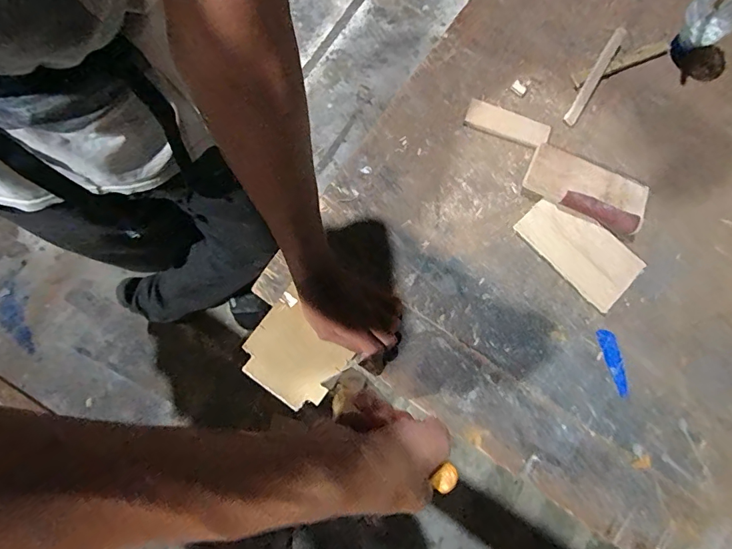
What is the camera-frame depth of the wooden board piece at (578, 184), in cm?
56.9
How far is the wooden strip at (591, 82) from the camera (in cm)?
61.6
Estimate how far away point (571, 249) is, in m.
0.553
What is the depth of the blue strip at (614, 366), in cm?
53.7
